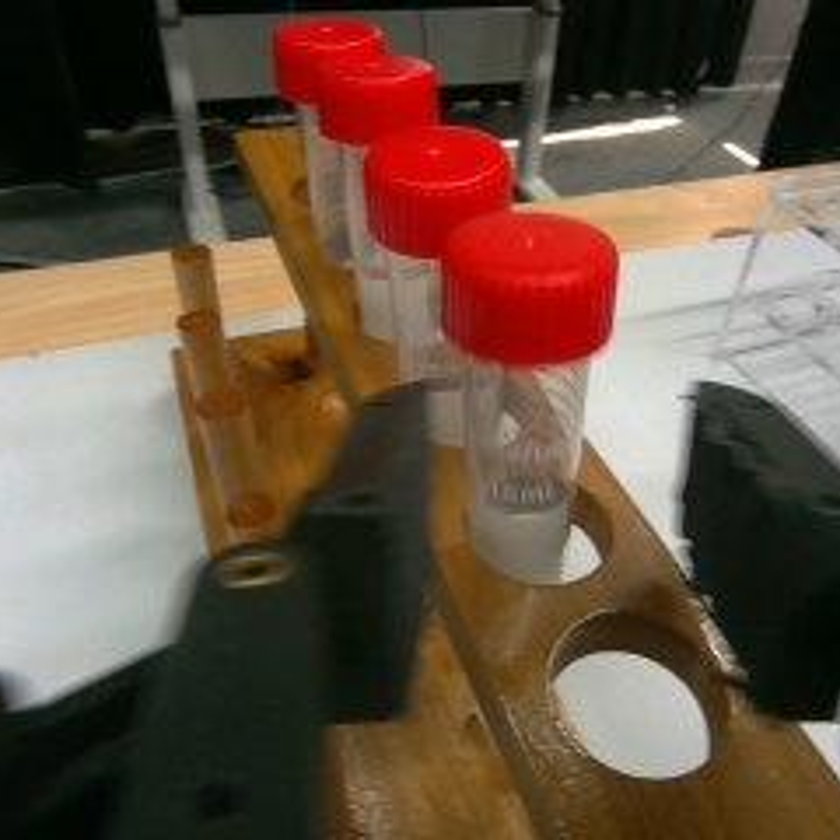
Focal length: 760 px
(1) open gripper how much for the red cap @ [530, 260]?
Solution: Approximately 1.9cm.
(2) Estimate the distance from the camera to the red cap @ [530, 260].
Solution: Maybe 8.3cm.
